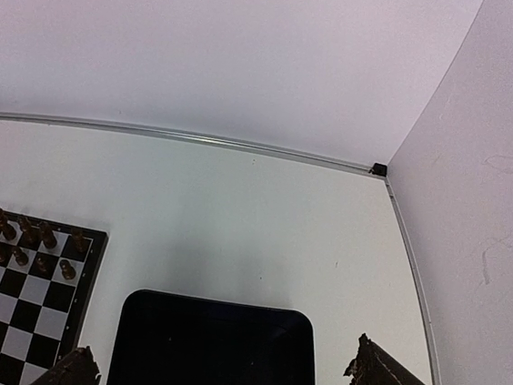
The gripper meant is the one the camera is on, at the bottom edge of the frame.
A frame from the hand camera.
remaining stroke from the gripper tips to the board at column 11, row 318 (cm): 13
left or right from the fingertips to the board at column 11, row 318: left
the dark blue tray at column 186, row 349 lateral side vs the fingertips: left
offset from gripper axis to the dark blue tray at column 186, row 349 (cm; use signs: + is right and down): -4, 18
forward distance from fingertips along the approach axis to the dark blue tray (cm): 15
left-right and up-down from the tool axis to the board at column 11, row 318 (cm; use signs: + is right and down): -23, 14
